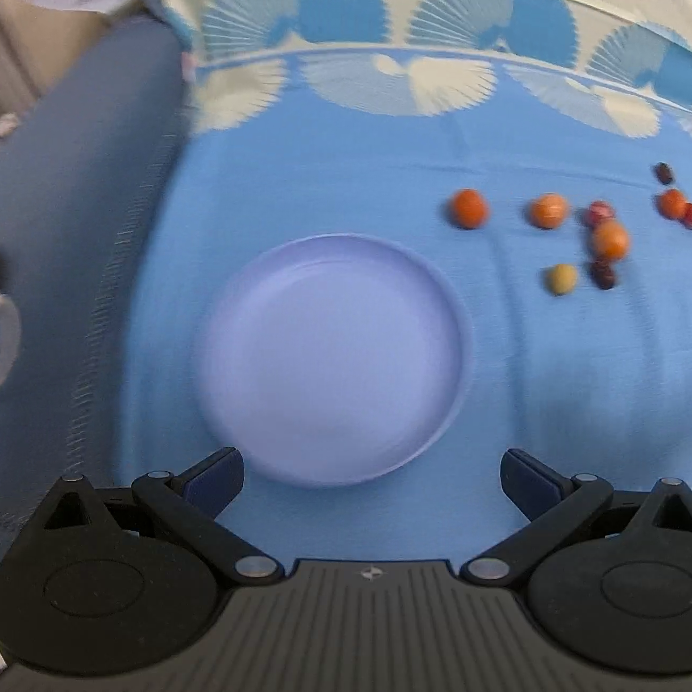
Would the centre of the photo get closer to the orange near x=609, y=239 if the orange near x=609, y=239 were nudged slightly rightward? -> No.
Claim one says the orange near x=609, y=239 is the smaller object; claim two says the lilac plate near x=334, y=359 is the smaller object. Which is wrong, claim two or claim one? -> Claim two.
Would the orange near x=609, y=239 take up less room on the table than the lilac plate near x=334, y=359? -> Yes.
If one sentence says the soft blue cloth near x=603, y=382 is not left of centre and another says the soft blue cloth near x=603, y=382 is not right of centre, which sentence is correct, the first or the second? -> The first.
